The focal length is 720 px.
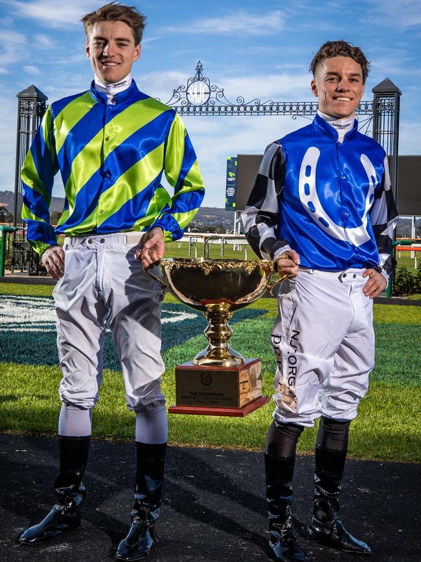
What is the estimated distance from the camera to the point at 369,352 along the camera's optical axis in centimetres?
302

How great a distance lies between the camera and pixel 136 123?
3.02 meters

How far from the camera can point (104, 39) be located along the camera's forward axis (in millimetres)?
2980

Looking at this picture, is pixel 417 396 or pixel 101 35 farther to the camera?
pixel 417 396

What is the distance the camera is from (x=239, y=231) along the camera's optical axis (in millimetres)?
28312

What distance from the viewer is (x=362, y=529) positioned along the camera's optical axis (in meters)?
3.22

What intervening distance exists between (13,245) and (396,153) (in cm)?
883

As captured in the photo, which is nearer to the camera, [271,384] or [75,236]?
[75,236]

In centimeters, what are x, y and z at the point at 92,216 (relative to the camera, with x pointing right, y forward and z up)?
(-49, 296, 27)

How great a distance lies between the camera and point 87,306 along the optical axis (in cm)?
296

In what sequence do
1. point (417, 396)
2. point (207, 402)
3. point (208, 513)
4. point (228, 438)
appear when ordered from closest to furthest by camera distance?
point (207, 402) → point (208, 513) → point (228, 438) → point (417, 396)

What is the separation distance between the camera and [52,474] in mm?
3889

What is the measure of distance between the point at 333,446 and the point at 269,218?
40.2 inches

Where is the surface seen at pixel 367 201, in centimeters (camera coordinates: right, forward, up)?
(65, 299, 33)

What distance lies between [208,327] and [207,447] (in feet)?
5.73

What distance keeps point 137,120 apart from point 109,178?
28 centimetres

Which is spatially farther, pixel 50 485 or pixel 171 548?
pixel 50 485

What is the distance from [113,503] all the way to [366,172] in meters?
1.95

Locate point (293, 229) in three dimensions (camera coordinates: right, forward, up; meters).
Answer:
(0.34, 2.95, 0.21)

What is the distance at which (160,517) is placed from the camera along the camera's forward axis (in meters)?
3.33

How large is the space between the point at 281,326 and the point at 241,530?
3.13ft

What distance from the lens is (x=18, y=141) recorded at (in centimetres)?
1608

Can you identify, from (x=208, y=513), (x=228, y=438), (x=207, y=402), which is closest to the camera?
(x=207, y=402)
